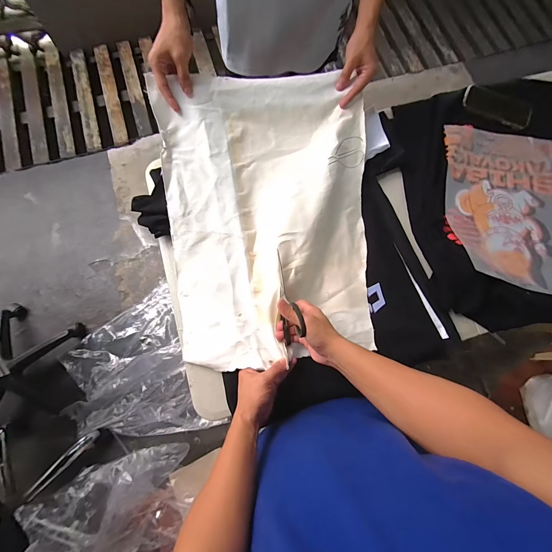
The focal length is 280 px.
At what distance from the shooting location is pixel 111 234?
1475 mm

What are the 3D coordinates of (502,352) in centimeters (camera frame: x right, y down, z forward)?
(113.0, 38.1, 139.4)

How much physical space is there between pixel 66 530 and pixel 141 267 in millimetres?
1036

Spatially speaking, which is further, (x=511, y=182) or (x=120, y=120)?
(x=120, y=120)

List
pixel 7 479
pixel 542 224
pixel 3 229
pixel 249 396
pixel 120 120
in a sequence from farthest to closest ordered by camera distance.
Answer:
pixel 120 120
pixel 3 229
pixel 7 479
pixel 542 224
pixel 249 396

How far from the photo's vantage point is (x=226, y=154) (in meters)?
0.603

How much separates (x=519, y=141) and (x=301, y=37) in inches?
26.20

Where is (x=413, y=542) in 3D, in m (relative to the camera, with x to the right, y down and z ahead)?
(0.092, 0.178, 0.187)

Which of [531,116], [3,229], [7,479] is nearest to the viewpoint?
[531,116]

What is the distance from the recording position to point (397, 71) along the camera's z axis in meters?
1.957

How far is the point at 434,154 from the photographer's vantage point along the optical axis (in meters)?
0.706

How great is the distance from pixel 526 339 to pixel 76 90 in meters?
2.957

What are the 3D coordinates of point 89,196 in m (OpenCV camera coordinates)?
(-1.021, -0.434, 1.526)

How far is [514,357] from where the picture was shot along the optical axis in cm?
139.2

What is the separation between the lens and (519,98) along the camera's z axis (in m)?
0.758

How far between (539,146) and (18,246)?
211.3cm

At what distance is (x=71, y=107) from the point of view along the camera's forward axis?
5.721 ft

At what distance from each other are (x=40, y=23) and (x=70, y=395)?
2191 mm

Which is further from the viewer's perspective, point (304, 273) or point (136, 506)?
point (136, 506)

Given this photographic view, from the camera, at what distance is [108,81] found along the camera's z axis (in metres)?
1.770

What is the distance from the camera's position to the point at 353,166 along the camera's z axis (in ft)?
2.104

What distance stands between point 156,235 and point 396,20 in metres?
2.618

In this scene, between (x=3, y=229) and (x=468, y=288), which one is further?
(x=3, y=229)
